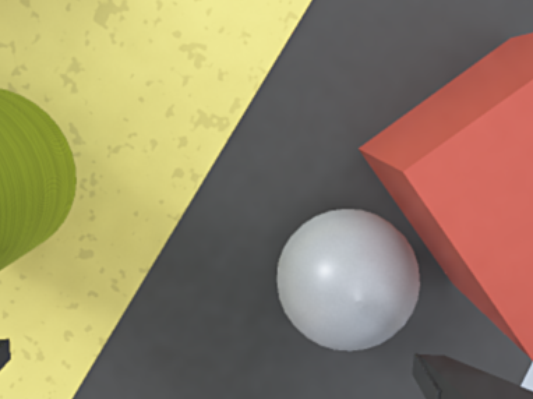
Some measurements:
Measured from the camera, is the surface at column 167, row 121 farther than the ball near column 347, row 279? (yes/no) yes
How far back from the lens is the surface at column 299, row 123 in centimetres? approximately 16.8 cm
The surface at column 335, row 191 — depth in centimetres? approximately 17.2 cm
